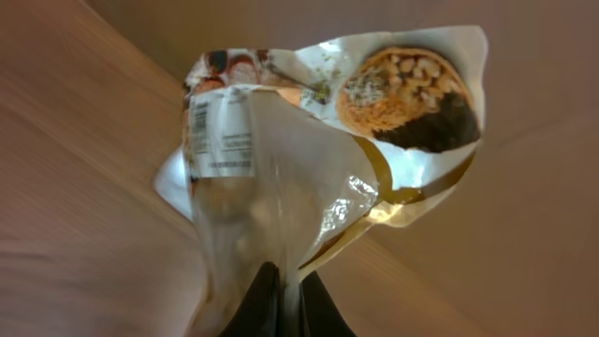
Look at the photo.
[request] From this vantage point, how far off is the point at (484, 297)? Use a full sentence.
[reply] The estimated depth of the point at (484, 297) from the camera is 48.5cm.
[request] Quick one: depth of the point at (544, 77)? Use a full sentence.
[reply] The point at (544, 77) lies at roughly 24.3cm from the camera.
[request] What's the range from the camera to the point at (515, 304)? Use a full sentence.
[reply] The range from the camera to the point at (515, 304) is 46.2cm.
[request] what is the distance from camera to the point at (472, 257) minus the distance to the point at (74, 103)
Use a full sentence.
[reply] The depth of the point at (472, 257) exceeds that of the point at (74, 103) by 8.6cm.
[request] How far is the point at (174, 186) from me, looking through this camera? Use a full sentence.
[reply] The point at (174, 186) lies at roughly 36.2cm from the camera.
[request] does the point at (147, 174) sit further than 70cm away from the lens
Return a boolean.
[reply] False
